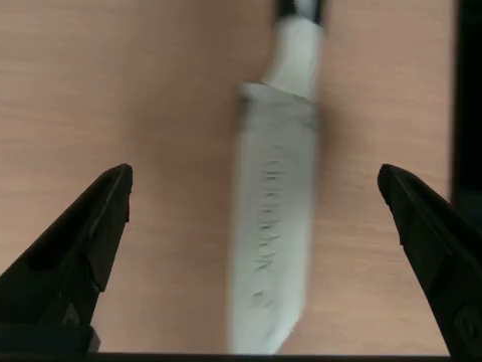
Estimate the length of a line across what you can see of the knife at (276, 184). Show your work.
Physical span ~ 5.2 cm
Edge pixels: (232, 181), (315, 188)
Span in the image = sqrt((315 - 232)**2 + (188 - 181)**2) = 83 px
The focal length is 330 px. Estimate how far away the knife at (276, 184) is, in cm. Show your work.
Depth = focal length * physical span / span in the image = 330 * 5.2 / 83 = 20.7 cm
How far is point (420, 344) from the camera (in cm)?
20.1
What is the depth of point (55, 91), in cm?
21.5
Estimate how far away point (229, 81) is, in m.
0.219
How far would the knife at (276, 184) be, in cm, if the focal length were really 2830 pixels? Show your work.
Depth = focal length * physical span / span in the image = 2830 * 5.2 / 83 = 177.3 cm
